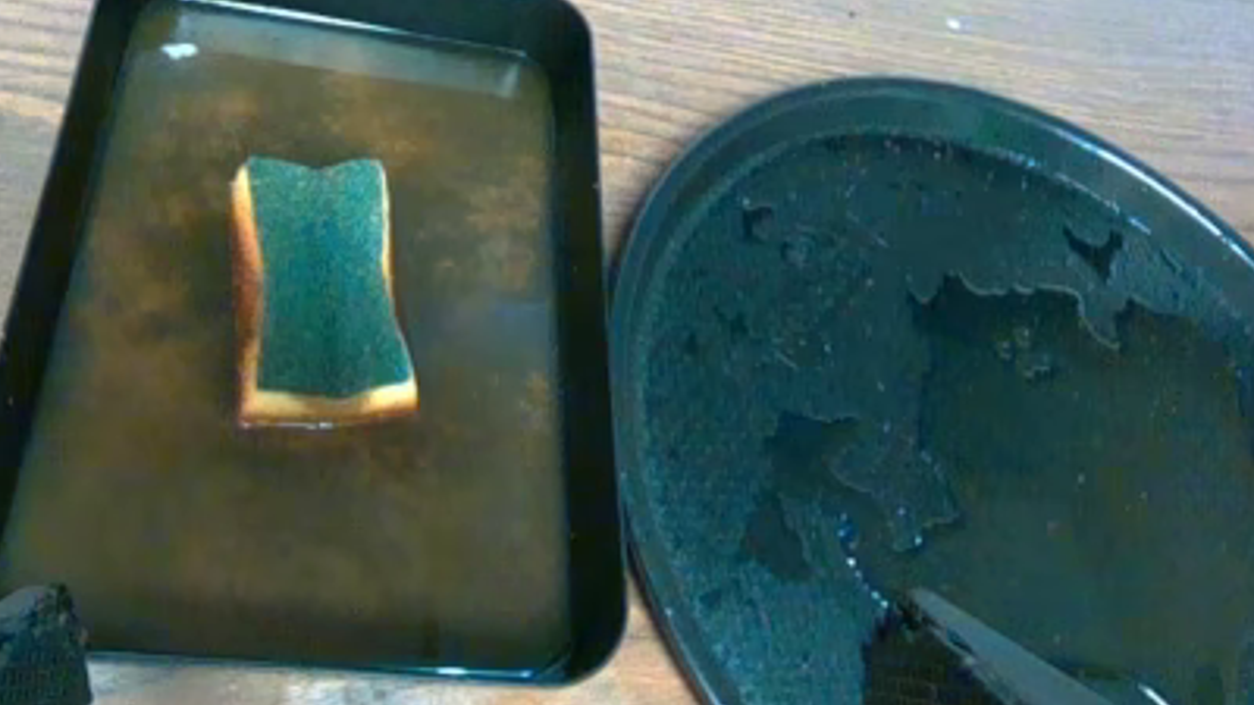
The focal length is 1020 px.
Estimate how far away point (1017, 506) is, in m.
0.384
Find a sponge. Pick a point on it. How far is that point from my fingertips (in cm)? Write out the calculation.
Where the fingertips would meet: pixel (468, 641), depth ≈ 9.5 cm
Sponge: pixel (327, 368), depth ≈ 31.7 cm
Ahead = object depth - fingertip depth = 31.7 - 9.5 = 22.2 cm
Right of the fingertips ≈ -4.6 cm
Down from the fingertips ≈ -0.7 cm
Distance = √(ahead² + right² + down²) = √(22.2² + (-4.6)² + (-0.7)²) = 22.7 cm
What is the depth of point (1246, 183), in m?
0.518
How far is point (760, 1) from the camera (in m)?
0.502
